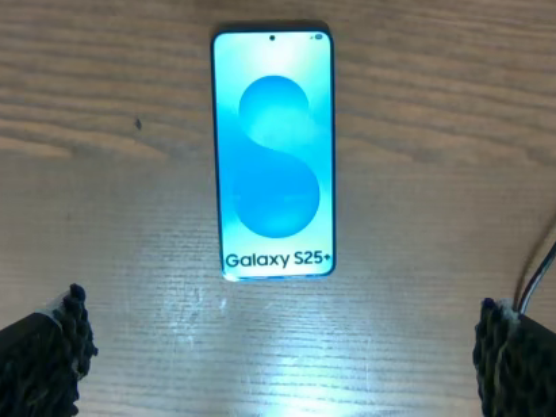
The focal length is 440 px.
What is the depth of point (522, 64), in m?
0.288
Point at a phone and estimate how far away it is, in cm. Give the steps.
Position in the image: (273, 69)
Edges: (215, 151), (333, 149)
Size in pixels = sqrt((333 - 215)^2 + (151 - 149)^2) = 118 px
Real size ≈ 7.4 cm
Depth = focal length * real size / size in pixels = 440 * 7.4 / 118 = 27.6 cm
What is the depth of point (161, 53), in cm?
27.2
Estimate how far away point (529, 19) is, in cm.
28.5
